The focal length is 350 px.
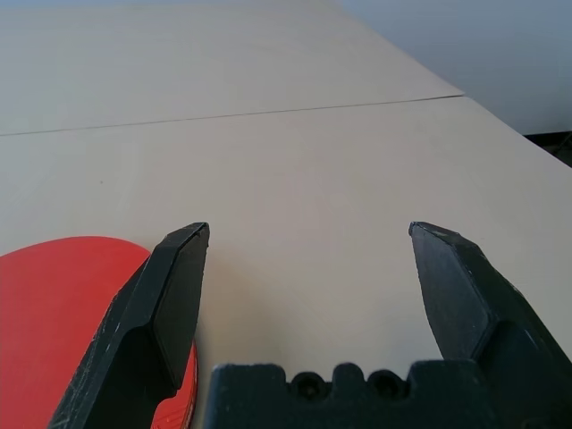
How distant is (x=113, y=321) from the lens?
7.5 centimetres

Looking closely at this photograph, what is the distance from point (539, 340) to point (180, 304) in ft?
0.267

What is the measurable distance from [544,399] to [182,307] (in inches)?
3.22

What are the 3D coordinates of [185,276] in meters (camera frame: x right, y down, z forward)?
(-0.026, 0.017, 0.097)

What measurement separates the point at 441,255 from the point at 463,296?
0.016 m

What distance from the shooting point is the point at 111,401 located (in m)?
0.064

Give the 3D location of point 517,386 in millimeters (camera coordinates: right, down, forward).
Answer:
(49, 36, 73)

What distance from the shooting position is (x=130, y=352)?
71mm

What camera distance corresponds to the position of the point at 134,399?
7.2 cm

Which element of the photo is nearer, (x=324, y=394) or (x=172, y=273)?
(x=324, y=394)

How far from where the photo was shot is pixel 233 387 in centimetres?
6.1

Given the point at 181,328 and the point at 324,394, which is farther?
the point at 181,328

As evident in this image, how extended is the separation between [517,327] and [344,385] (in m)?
0.042

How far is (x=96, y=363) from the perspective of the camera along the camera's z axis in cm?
6.7

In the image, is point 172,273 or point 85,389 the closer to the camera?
point 85,389

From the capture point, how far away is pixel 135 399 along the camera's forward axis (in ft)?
0.238

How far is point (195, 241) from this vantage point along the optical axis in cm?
10.7

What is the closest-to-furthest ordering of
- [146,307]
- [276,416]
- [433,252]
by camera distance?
[276,416] < [146,307] < [433,252]

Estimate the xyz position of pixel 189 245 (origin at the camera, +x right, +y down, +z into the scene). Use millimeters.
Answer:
(-27, 9, 103)

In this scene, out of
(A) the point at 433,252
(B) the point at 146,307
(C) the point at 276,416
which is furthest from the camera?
(A) the point at 433,252

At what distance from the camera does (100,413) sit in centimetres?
6.1

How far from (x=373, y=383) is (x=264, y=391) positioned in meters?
0.019
